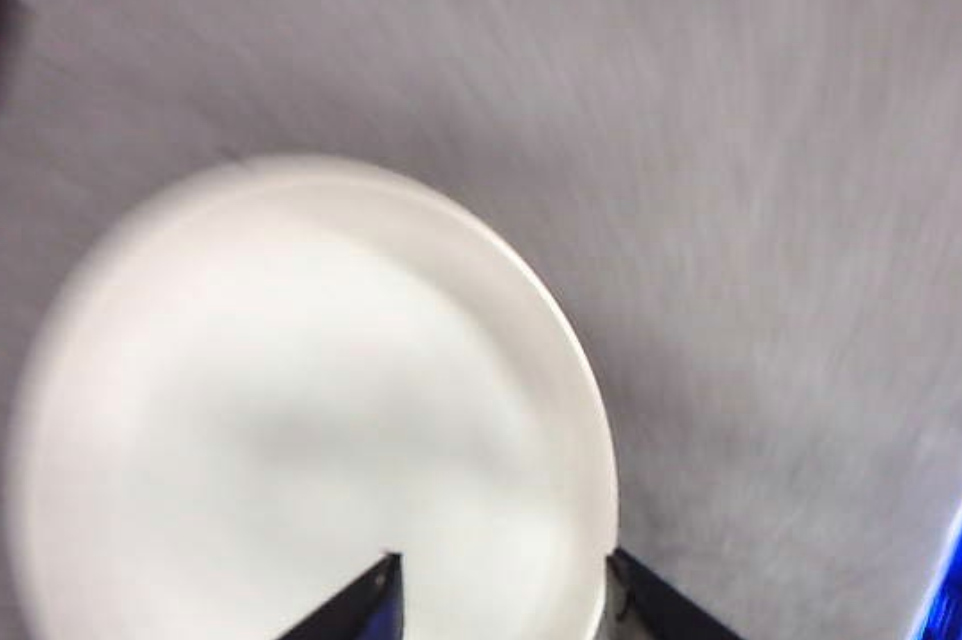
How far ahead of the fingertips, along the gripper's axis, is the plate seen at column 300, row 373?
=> About 6.1 in.
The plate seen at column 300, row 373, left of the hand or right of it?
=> The answer is left.
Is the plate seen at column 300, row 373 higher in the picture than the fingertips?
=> Yes.
